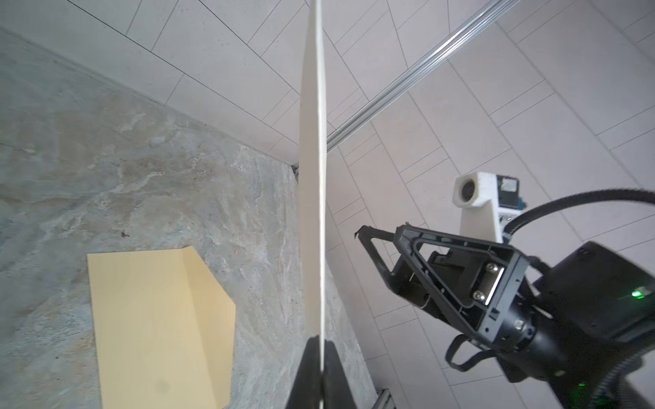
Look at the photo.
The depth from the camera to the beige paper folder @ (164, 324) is 30.0 cm.
